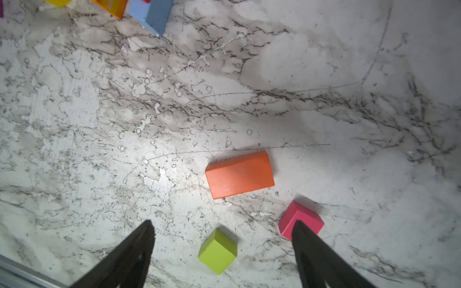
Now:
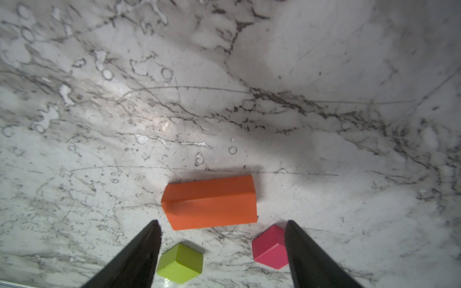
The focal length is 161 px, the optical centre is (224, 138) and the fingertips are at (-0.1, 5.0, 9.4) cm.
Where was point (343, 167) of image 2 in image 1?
[331, 137]
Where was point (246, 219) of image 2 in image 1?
[265, 182]
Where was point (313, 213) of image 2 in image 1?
[323, 185]
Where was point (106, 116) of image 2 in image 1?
[175, 118]
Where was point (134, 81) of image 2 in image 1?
[192, 95]
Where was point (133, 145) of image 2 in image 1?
[188, 135]
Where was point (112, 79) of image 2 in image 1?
[181, 96]
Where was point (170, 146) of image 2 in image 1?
[210, 133]
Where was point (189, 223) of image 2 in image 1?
[224, 192]
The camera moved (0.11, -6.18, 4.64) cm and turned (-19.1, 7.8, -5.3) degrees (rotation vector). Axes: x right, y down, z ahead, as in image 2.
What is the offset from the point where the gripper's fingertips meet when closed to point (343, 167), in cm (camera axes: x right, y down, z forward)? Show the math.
In image 1: (331, 137)
Lens distortion: small
Corrected for the turn = (331, 137) rotated by (19.1, -7.8, 5.3) degrees = (308, 92)
Disparity in y = 92 - 167 = -75 px
Pixels from centre = 92 - 138 = -46 px
Depth = (focal length · move down - pixels from centre · move ahead) / disparity = (161 · (-6.18) - (-46) · 4.64) / (-75) = (-994.98 - (-213.44)) / (-75) = -781.54 / (-75) = 10.4 cm
Right of the camera = (x - centre x) · depth / focal length = (343 - 224) · 10.4 / 161 = 7.7 cm
Down from the camera = (y - centre y) · depth / focal length = (167 - 138) · 10.4 / 161 = 1.9 cm
Offset = (right, down, depth) - fingertips = (7.7, 1.9, 10.4) - (-0.1, 5.0, 9.4) = (7.8, -3.1, 1.0) cm
Would the fingertips close on that exact spot? no
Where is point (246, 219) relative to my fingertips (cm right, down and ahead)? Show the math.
In image 1: (265, 182)
Lens distortion: small
Corrected for the turn = (265, 182) rotated by (19.1, -7.8, 5.3) degrees = (240, 129)
Disparity in y = 129 - 219 = -90 px
Pixels from centre = 129 - 138 = -9 px
Depth = (focal length · move down - pixels from centre · move ahead) / disparity = (161 · (-6.18) - (-9) · 4.64) / (-90) = (-994.98 - (-41.76)) / (-90) = -953.22 / (-90) = 10.6 cm
Right of the camera ≈ 1.5 cm
Down from the camera ≈ 5.0 cm
Offset = (right, down, depth) - fingertips = (1.5, 5.0, 10.6) - (-0.1, 5.0, 9.4) = (1.6, 0.0, 1.2) cm
Would the fingertips close on that exact spot? maybe
